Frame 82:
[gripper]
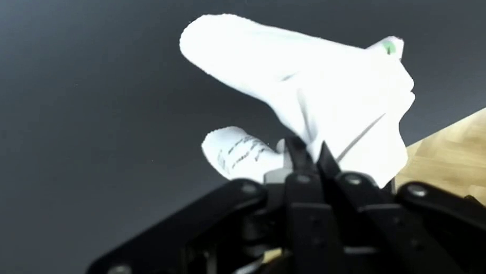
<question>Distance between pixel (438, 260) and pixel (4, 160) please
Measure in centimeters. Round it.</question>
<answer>56</answer>
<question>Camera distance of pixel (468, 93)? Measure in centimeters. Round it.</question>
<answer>60</answer>
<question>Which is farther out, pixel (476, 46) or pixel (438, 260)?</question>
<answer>pixel (476, 46)</answer>
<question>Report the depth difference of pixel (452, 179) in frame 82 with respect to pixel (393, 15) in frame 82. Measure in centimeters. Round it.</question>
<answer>109</answer>
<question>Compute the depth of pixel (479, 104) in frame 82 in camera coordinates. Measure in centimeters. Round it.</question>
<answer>61</answer>
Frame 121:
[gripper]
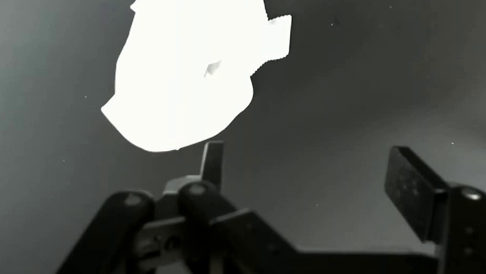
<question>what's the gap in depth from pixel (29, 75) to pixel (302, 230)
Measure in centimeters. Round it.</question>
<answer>14</answer>
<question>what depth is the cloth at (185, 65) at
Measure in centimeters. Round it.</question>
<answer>35</answer>
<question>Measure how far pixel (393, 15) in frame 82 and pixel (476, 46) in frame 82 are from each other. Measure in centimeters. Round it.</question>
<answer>14</answer>
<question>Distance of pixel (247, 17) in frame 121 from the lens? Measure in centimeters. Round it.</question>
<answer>34</answer>
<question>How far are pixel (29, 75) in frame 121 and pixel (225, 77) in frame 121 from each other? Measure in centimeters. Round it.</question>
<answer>17</answer>
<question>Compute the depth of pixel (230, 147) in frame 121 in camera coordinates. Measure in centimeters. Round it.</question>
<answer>40</answer>
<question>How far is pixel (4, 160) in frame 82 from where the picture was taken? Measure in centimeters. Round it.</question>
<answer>51</answer>
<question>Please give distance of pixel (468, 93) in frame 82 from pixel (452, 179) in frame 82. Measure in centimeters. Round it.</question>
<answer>115</answer>
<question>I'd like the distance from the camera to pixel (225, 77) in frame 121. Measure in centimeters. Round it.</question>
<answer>36</answer>
